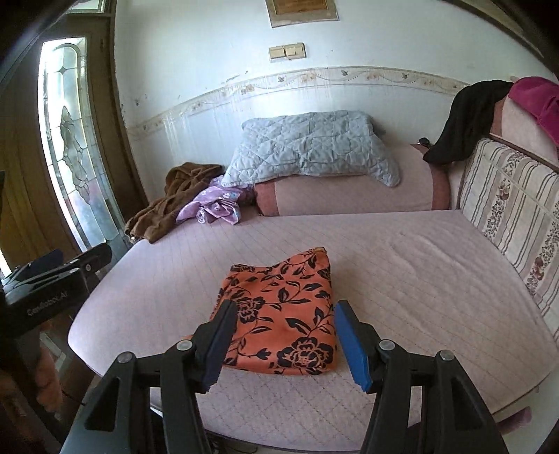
(1) Under 800 mm from the camera, the spot at pixel (349,247)? Reply YES or NO.
Solution: YES
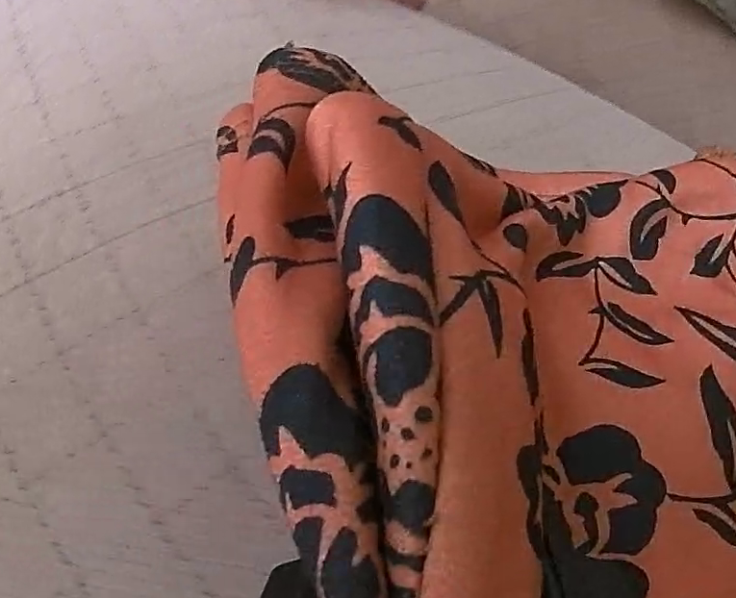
(2) Under 200 mm from the camera, the spot at pixel (413,541)? Reply YES or NO.
Solution: YES
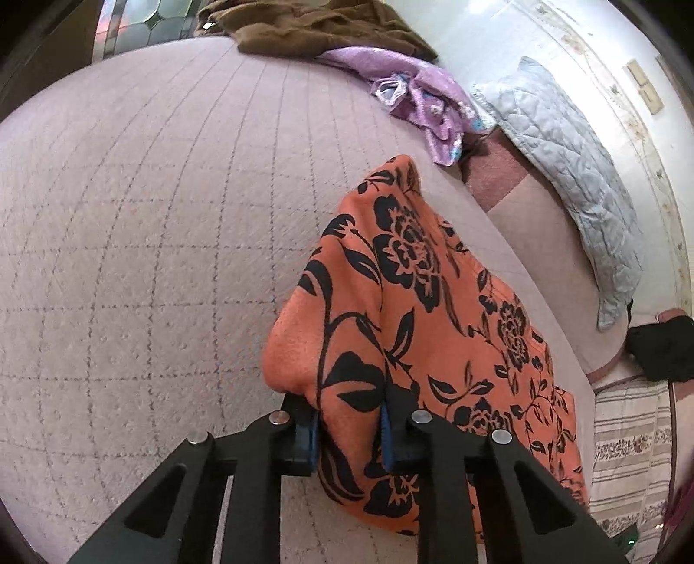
(3) Under 200 mm from the camera, the spot at pixel (237,281)? Reply YES or NO.
Solution: YES
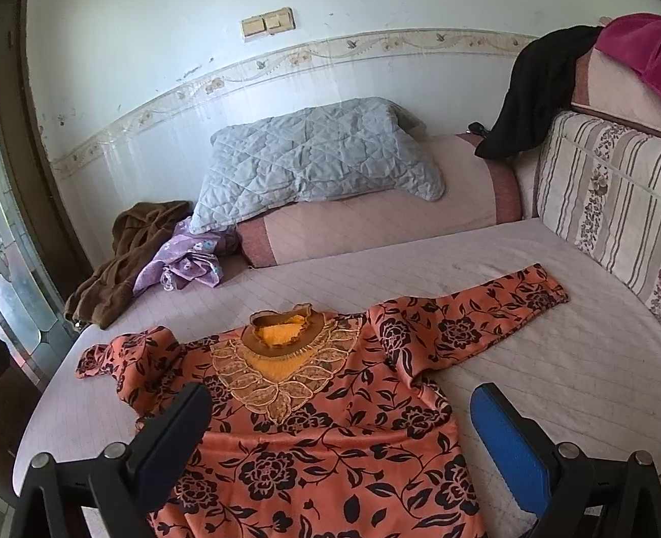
(4) Under 1000 mm from the camera, the spot at pixel (550,146)? Reply YES or NO.
Solution: YES
